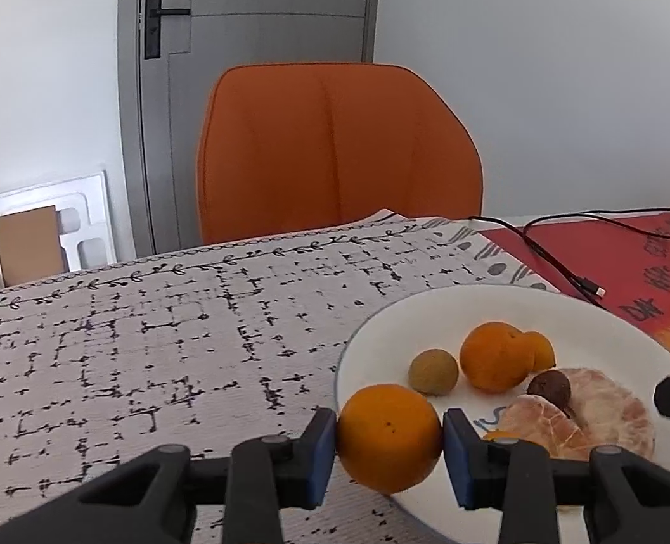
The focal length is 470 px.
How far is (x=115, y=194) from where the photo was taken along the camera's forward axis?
148.7 cm

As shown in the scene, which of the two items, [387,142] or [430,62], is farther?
[430,62]

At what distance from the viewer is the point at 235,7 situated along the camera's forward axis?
1369mm

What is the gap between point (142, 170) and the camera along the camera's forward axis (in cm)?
148.8

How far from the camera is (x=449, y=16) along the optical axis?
118.7 cm

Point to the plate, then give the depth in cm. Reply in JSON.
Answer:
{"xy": [372, 341], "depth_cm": 25.1}

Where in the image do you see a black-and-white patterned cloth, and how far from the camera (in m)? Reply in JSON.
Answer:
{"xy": [111, 341], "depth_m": 0.298}

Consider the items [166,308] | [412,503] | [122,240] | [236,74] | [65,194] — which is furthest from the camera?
[122,240]

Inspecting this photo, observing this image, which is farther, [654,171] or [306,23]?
[306,23]

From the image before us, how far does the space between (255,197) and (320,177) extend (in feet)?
0.44

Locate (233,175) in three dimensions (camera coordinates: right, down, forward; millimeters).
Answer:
(-133, -126, 601)

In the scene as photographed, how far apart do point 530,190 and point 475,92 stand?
0.32 metres

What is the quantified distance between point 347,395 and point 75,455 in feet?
0.49

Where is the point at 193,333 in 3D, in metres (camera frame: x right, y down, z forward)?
(-0.096, 0.040, 0.309)

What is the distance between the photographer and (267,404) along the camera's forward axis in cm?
25.3

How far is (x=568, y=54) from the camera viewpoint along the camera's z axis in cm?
84.3

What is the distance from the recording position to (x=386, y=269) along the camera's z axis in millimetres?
387

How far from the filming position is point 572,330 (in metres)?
0.28

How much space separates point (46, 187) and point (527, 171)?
1456 mm
